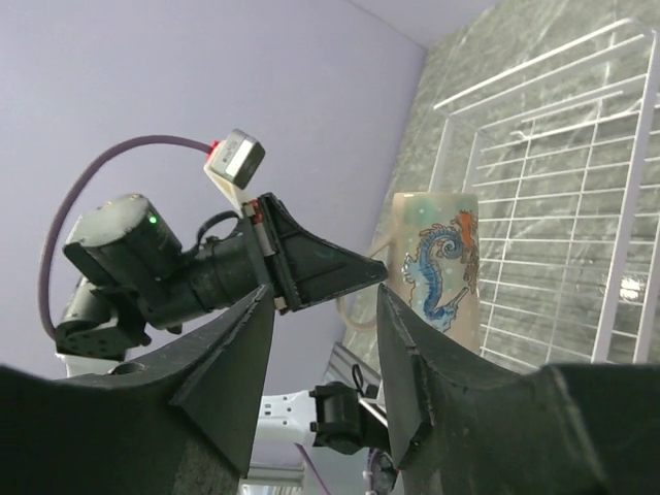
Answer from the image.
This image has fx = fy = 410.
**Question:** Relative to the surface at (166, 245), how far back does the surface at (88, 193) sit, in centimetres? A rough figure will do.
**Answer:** 40 cm

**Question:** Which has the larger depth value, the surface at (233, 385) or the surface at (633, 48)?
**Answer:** the surface at (633, 48)

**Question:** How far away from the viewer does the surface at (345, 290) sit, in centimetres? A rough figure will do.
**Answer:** 34 cm

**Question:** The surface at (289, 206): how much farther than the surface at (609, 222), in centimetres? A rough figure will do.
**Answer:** 42 cm

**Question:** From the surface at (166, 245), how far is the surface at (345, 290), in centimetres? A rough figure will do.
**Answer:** 15 cm

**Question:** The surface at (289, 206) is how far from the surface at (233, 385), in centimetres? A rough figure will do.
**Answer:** 76 cm

